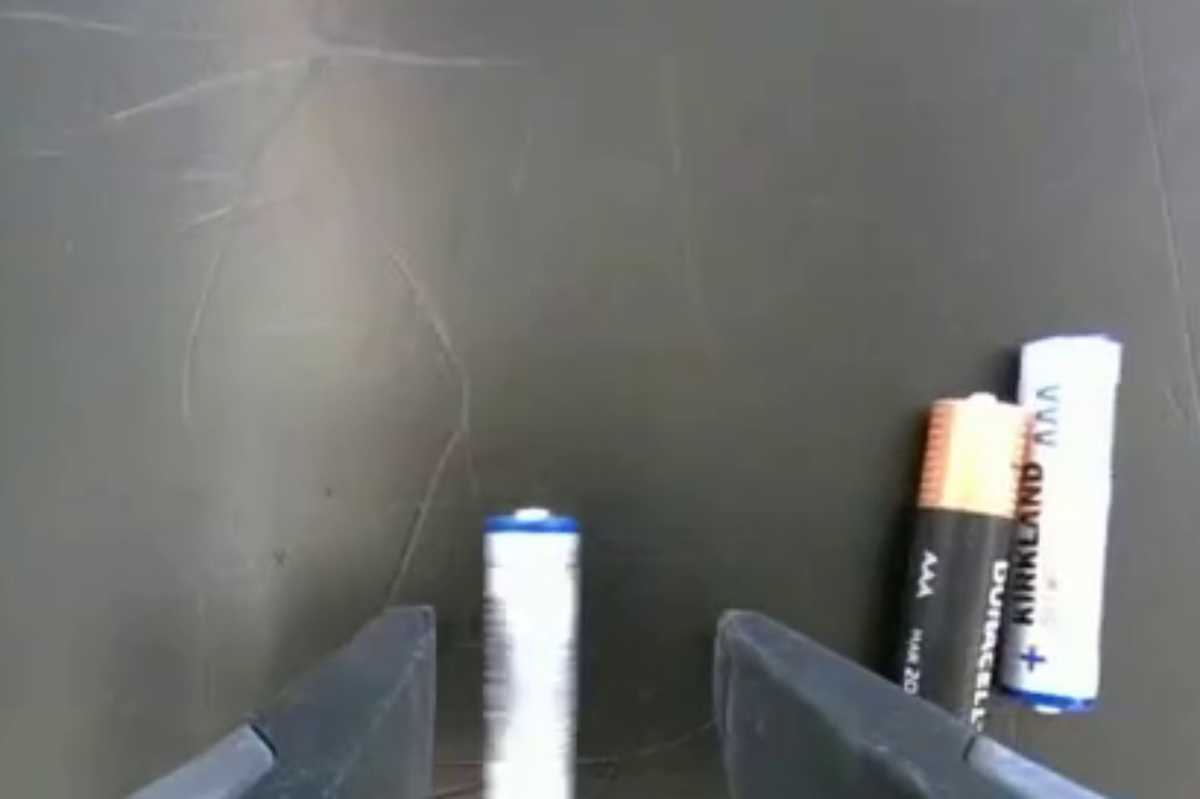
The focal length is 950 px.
How wide must the gripper open to fit around the copper-topped battery at [981, 425]? Answer in a sentence.
I'd estimate 1.0 cm.
